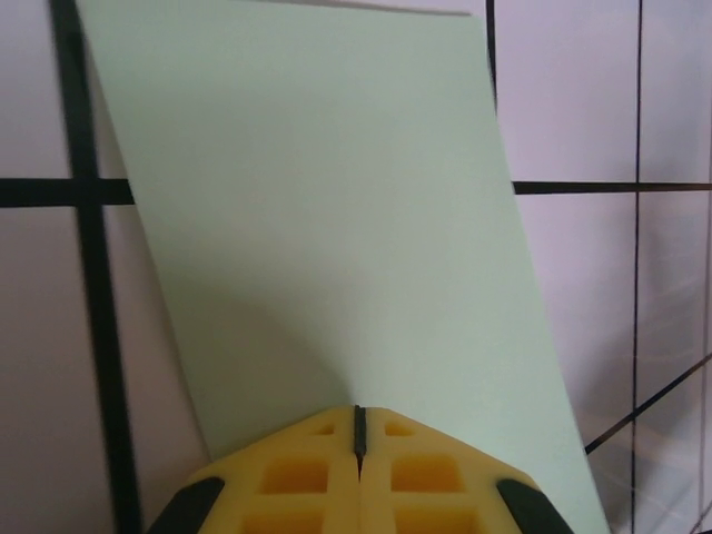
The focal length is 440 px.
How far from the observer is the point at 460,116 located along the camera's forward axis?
113 mm

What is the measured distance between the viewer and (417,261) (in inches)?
4.14

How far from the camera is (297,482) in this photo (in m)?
0.073

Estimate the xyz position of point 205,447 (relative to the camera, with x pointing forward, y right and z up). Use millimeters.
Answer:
(78, -26, -32)

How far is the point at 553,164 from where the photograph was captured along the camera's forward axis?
142mm

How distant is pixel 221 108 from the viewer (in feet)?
0.249

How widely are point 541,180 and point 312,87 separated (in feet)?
0.279

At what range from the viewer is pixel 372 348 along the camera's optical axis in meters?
0.098

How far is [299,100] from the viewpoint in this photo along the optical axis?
3.34 inches

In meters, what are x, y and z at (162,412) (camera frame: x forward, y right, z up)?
(0.073, -0.032, -0.024)

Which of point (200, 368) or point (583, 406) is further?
point (583, 406)

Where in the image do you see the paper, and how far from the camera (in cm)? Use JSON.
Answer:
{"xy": [323, 223], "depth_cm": 8.9}

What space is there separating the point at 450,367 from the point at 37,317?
87 mm

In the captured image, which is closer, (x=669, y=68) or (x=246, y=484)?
(x=246, y=484)

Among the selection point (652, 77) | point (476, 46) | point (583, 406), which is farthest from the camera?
point (652, 77)

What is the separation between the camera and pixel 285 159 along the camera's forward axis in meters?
0.083

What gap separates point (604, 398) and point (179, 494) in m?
0.171

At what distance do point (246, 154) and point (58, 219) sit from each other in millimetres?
31
